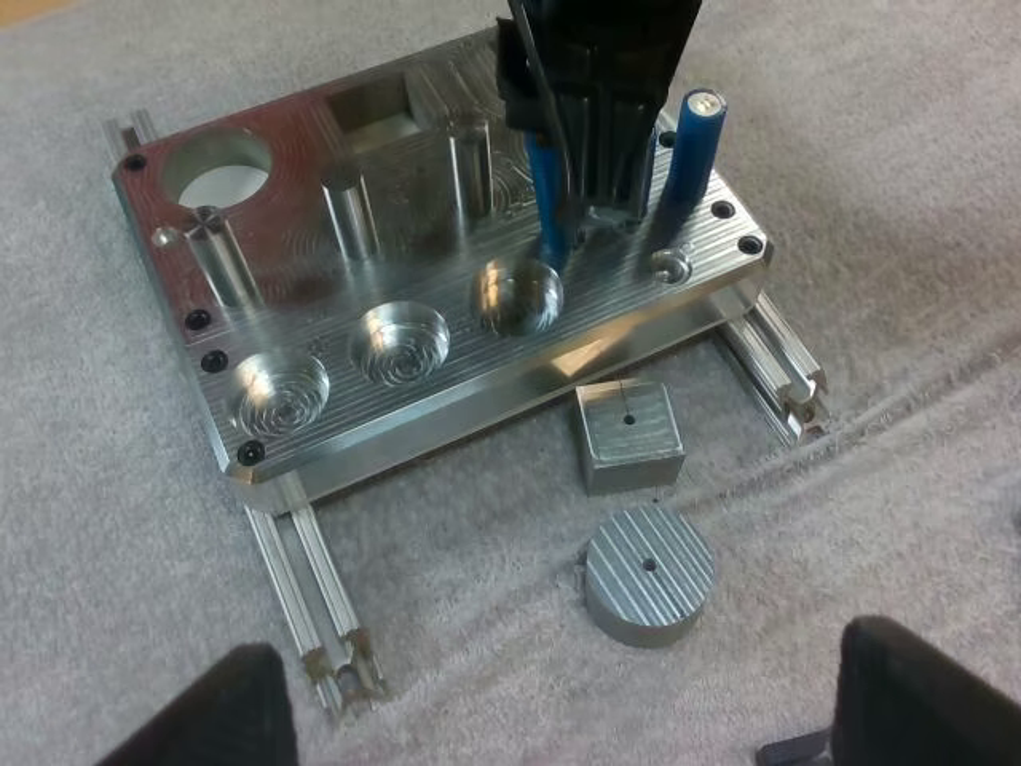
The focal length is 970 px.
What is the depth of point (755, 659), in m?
0.387
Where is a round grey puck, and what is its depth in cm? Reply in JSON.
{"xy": [650, 575], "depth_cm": 37.5}
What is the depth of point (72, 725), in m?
0.376
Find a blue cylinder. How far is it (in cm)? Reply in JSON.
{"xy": [704, 107], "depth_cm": 39.2}
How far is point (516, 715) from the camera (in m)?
0.376
